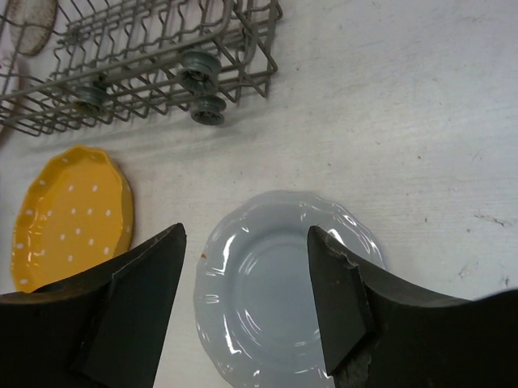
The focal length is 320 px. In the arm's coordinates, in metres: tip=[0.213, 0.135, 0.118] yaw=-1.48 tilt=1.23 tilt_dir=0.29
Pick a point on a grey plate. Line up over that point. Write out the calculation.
Grey plate: at (254, 303)
Where the gripper would land: (317, 256)
Gap right in the picture ≈ -0.051 m
Gap up in the picture ≈ -0.034 m
Picture right, in the arm's axes = (cos(yaw), sin(yaw)) = (cos(-1.48), sin(-1.48)) = (0.091, -0.996)
Picture up, in the arm's axes = (-sin(yaw), cos(yaw)) = (0.996, 0.091)
Move = gap right × picture right + gap up × picture up = -0.051 × (0.091, -0.996) + (-0.034) × (0.996, 0.091) = (-0.039, 0.048) m
Goal = tip + move = (0.213, 0.135) + (-0.039, 0.048) = (0.174, 0.183) m
Length of the move = √((-0.039)² + 0.048²) = 0.062 m
Already lined up (within 0.02 m)? 0.062 ≥ 0.02, so no
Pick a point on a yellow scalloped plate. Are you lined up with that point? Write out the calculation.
Yellow scalloped plate: at (74, 222)
Where the gripper would land: (317, 256)
Gap right in the picture ≈ -0.281 m
Gap up in the picture ≈ 0.050 m
Picture right, in the arm's axes = (cos(yaw), sin(yaw)) = (cos(-1.48), sin(-1.48)) = (0.091, -0.996)
Picture up, in the arm's axes = (-sin(yaw), cos(yaw)) = (0.996, 0.091)
Move = gap right × picture right + gap up × picture up = -0.281 × (0.091, -0.996) + 0.050 × (0.996, 0.091) = (0.024, 0.284) m
Goal = tip + move = (0.213, 0.135) + (0.024, 0.284) = (0.237, 0.419) m
Length of the move = √(0.024² + 0.284²) = 0.285 m
Lined up (within 0.02 m)? 0.285 ≥ 0.02, so no
